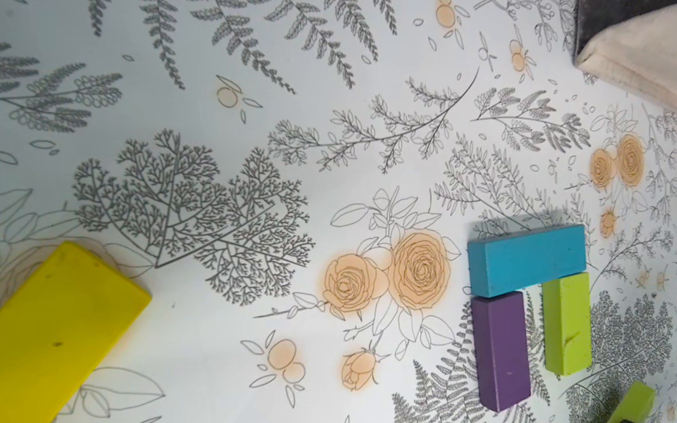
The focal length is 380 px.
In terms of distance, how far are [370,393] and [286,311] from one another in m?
0.059

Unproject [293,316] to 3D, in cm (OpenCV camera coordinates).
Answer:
(-1.9, 4.4, 16.9)

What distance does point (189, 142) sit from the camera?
15.9 centimetres

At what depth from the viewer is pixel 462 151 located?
0.699ft

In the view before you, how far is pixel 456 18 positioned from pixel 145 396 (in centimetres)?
22.4

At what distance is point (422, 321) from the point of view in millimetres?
195

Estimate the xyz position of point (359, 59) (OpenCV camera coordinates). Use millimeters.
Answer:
(12, -66, 191)

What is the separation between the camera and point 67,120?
0.145m

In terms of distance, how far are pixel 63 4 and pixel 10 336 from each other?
0.332 feet

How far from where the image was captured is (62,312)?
5.04 inches

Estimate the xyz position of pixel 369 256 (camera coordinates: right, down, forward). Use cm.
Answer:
(1.6, 2.1, 18.6)

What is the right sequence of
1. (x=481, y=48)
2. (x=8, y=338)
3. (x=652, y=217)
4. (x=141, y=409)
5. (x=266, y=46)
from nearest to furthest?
1. (x=8, y=338)
2. (x=141, y=409)
3. (x=266, y=46)
4. (x=481, y=48)
5. (x=652, y=217)

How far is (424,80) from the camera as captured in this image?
0.673ft

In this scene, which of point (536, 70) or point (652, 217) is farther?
point (652, 217)

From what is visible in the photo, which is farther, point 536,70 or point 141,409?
point 536,70

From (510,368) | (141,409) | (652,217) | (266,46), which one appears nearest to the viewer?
(141,409)

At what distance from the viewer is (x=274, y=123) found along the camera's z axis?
6.80 inches

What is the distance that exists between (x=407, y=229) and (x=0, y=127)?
155mm

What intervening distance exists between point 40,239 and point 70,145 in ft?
0.101

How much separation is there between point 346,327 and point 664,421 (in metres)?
0.331

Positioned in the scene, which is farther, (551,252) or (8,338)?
(551,252)

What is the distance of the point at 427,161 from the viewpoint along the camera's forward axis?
0.203 metres

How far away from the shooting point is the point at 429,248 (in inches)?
7.89
